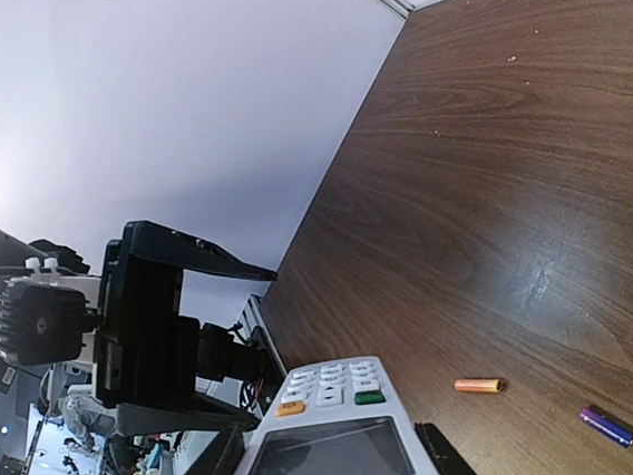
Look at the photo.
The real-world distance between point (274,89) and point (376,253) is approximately 40.8 centimeters.
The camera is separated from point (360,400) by 11.0 centimeters.
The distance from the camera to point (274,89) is 69.9 centimeters.
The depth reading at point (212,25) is 62.6 centimeters.
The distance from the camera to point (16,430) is 289.0 centimeters.
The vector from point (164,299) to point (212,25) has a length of 61.3 centimeters.
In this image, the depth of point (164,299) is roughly 21.4 centimeters.
